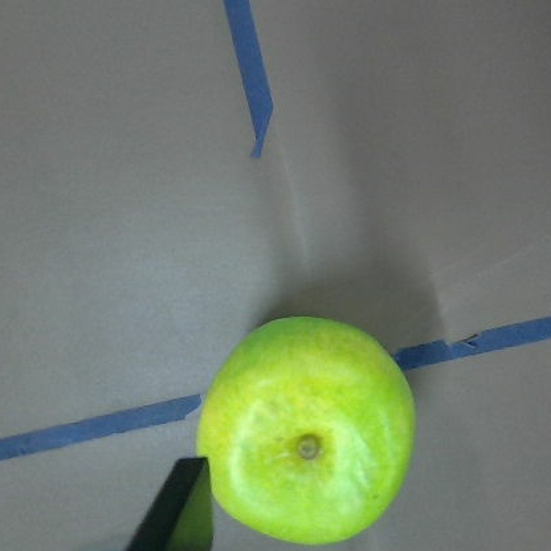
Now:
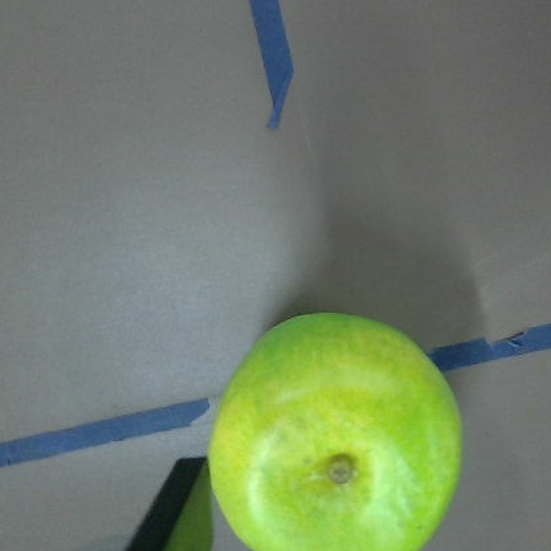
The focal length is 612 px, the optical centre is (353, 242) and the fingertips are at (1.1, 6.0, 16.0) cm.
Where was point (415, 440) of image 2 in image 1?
[370, 421]
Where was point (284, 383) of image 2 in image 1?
[259, 373]
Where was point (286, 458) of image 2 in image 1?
[261, 437]
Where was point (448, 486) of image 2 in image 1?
[399, 461]
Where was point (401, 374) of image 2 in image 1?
[360, 365]
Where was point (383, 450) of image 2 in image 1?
[343, 430]
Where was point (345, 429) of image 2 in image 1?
[311, 411]
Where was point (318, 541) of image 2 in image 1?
[289, 509]
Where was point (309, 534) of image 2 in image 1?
[281, 503]
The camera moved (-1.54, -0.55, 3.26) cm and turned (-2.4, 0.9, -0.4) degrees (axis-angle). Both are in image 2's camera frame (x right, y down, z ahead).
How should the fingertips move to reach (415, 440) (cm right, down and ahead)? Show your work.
In image 1: (370, 421)
Lens distortion: small
Without the rotation = (370, 421) rotated by (2.4, -0.9, 0.4) degrees = (359, 394)
Shift in x = 359 - 415 = -56 px
Pixels from centre = 359 - 353 = 6 px
Depth = (focal length * move right - pixels from centre * move ahead) / shift = (612 * (-1.54) - 6 * 3.26) / (-56) = (-942.48 - 19.56) / (-56) = -962.04 / (-56) = 17.2 cm
Right of the camera = (x - centre x) * depth / focal length = (415 - 353) * 17.2 / 612 = 1.7 cm
Down from the camera = (y - centre y) * depth / focal length = (440 - 242) * 17.2 / 612 = 5.6 cm
Offset = (right, down, depth) - fingertips = (1.7, 5.6, 17.2) - (1.1, 6.0, 16.0) = (0.6, -0.4, 1.2) cm
Is that point where the fingertips would close? maybe
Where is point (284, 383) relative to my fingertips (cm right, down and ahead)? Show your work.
In image 1: (259, 373)
Lens distortion: small
Without the rotation = (259, 373) rotated by (2.4, -0.9, 0.4) degrees = (249, 346)
Shift in y = 346 - 383 = -37 px
Pixels from centre = 346 - 242 = 104 px
Depth = (focal length * move down - pixels from centre * move ahead) / shift = (612 * (-0.55) - 104 * 3.26) / (-37) = (-336.6 - 339.04) / (-37) = -675.64 / (-37) = 18.3 cm
Right of the camera = (x - centre x) * depth / focal length = (284 - 353) * 18.3 / 612 = -2.1 cm
Down from the camera = (y - centre y) * depth / focal length = (383 - 242) * 18.3 / 612 = 4.2 cm
Offset = (right, down, depth) - fingertips = (-2.1, 4.2, 18.3) - (1.1, 6.0, 16.0) = (-3.2, -1.8, 2.3) cm
Is that point where the fingertips would close? no
